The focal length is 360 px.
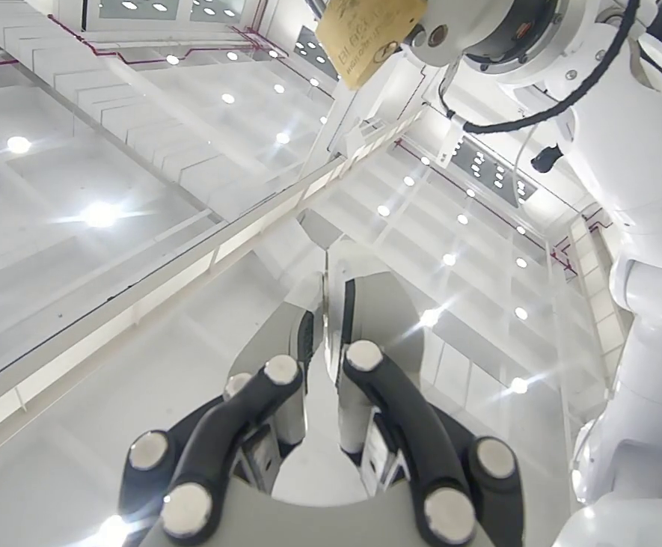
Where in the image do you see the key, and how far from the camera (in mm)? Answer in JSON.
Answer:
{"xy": [326, 299], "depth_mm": 117}

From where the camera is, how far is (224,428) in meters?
0.072

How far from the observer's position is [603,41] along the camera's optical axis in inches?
7.89

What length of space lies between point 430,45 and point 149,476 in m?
0.201

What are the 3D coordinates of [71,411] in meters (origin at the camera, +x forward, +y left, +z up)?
(1.972, 1.526, -0.824)

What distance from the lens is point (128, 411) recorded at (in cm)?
211.2

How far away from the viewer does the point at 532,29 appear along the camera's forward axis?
186 millimetres

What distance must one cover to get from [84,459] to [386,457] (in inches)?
97.46

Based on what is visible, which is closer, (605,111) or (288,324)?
(288,324)

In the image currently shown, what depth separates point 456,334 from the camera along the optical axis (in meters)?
4.253

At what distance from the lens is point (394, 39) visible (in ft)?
0.431

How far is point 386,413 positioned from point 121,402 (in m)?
2.547

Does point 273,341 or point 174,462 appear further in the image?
point 273,341

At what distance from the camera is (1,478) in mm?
1641

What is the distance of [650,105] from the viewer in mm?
226

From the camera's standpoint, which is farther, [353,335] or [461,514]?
[353,335]

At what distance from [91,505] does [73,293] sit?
130.5 centimetres

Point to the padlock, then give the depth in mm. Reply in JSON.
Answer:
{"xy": [369, 19], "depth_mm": 133}

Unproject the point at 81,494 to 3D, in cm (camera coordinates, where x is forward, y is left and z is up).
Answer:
(176.2, 132.9, -119.3)
